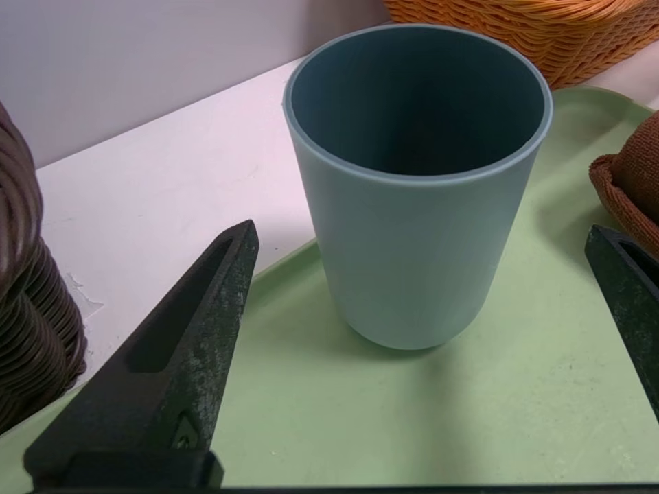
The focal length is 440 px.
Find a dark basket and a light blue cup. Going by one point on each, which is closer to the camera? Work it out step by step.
Dark basket: pixel (16, 320), depth ≈ 12.4 cm
Light blue cup: pixel (419, 100), depth ≈ 15.5 cm
Depths: 12.4 < 15.5
Answer: dark basket
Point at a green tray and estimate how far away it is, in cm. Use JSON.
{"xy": [513, 407], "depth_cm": 17.2}
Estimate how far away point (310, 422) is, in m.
0.171
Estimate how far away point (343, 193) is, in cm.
10.8
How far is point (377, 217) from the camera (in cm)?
11.0
